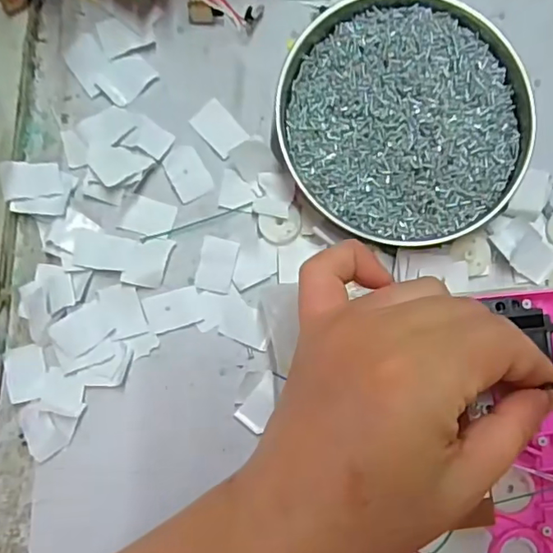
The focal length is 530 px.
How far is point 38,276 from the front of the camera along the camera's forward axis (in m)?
0.315

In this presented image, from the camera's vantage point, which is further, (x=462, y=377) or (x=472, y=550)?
(x=472, y=550)

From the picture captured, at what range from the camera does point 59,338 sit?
0.302 meters

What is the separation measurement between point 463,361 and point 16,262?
10.15 inches

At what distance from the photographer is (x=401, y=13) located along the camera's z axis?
31.6 centimetres

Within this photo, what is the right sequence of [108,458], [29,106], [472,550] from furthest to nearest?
[29,106] > [108,458] > [472,550]

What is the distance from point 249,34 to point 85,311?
0.590 ft

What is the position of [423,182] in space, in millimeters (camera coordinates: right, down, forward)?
(83, -49, 299)

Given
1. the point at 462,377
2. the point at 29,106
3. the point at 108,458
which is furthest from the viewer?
the point at 29,106

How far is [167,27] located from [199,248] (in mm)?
126

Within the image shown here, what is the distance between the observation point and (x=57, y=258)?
318mm

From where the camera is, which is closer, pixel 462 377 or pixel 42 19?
pixel 462 377

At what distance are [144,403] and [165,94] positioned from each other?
17.2cm

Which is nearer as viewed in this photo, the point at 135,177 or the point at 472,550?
the point at 472,550

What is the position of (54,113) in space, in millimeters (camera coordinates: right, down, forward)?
(-115, -82, 339)

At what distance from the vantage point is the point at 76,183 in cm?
32.6

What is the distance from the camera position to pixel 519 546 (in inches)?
9.20

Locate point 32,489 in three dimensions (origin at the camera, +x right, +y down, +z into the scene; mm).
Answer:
(-128, 117, 294)

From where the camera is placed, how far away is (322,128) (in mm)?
315

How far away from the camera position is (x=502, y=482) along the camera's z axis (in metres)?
0.245

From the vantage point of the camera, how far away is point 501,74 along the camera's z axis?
0.308 meters

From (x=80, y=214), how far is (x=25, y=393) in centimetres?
10.0

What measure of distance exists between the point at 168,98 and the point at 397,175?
13.4 centimetres
